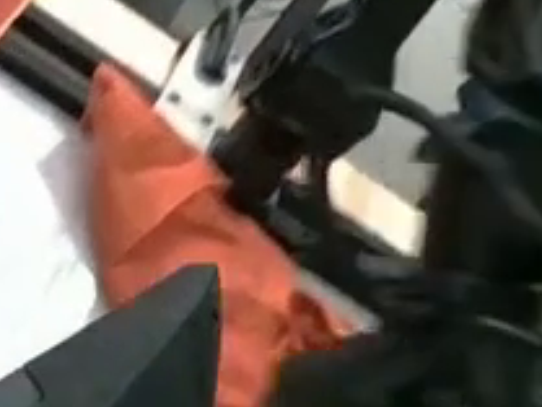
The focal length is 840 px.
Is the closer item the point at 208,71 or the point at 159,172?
the point at 159,172

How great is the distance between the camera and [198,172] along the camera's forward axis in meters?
0.577

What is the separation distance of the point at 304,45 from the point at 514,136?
0.937ft

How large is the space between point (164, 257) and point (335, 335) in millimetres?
117

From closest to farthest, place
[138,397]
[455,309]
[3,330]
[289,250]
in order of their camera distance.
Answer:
[138,397] < [455,309] < [3,330] < [289,250]

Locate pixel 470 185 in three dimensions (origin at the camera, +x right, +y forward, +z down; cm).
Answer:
(7.3, 30.1, -0.7)

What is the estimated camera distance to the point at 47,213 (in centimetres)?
53.7

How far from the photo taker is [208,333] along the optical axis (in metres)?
0.097

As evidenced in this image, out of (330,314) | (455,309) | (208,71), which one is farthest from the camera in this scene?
(208,71)

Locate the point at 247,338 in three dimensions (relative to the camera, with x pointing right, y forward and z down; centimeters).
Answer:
(-1.3, 52.2, 8.2)

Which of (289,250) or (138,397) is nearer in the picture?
(138,397)

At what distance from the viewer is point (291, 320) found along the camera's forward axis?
54.5cm

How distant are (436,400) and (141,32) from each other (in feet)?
1.766

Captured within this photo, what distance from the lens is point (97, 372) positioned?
7.6 centimetres

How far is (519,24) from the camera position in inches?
12.09

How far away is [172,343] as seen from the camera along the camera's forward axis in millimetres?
83

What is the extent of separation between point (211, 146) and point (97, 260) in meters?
0.150

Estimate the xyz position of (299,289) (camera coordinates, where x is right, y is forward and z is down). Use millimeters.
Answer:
(21, 597, 60)

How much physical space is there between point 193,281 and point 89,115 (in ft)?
1.692

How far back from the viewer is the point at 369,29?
1.777 ft

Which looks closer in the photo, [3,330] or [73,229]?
[3,330]

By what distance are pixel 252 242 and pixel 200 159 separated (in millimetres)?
69

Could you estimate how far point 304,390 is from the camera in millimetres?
283
